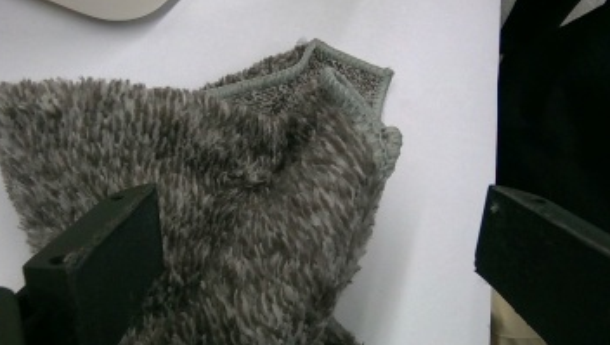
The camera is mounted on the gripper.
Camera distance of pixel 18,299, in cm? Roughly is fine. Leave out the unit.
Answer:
6
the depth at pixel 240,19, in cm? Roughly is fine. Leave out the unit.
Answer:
21
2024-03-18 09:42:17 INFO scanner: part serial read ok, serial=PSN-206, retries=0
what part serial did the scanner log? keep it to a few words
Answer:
PSN-206
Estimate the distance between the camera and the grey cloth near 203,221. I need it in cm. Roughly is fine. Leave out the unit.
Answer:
12
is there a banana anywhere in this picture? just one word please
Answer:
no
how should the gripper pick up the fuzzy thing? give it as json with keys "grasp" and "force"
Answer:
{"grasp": "pinch a raised fold between the jaws", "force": "gentle"}
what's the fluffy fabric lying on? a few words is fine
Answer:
a white surface
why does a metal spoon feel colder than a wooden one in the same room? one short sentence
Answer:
metal conducts heat away from your hand faster than wood does.
